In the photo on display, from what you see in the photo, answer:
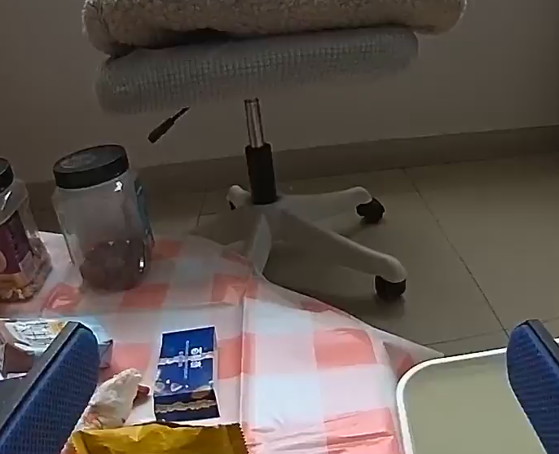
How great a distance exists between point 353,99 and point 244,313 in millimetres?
1032

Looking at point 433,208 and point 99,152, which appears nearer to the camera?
point 99,152

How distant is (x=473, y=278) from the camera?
97.5 centimetres

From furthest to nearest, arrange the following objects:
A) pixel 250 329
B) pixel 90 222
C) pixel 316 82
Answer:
pixel 316 82, pixel 90 222, pixel 250 329

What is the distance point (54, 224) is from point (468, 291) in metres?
1.159

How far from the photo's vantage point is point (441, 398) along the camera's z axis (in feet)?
1.432

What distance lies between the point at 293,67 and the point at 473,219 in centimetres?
73.7

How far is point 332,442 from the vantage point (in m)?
0.379

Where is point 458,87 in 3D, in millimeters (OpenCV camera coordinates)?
(536, -414, 1402)

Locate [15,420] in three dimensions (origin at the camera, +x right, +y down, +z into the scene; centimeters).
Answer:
(-4.9, 3.6, 7.9)

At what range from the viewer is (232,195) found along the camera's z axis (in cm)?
126.6

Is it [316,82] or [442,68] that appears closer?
[316,82]

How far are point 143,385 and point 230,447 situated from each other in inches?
5.49

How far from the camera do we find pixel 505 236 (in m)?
1.088

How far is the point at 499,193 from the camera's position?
1.268 metres

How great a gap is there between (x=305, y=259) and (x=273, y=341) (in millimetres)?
616

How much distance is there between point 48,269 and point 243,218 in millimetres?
440

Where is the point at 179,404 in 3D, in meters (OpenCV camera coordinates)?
(-0.088, 0.157, 0.418)

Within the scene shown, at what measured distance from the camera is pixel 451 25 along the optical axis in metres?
0.703

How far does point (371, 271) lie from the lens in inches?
36.28

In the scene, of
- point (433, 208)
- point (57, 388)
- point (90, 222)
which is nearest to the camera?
point (57, 388)

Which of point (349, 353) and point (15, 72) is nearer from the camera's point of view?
point (349, 353)

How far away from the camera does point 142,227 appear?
2.026 feet
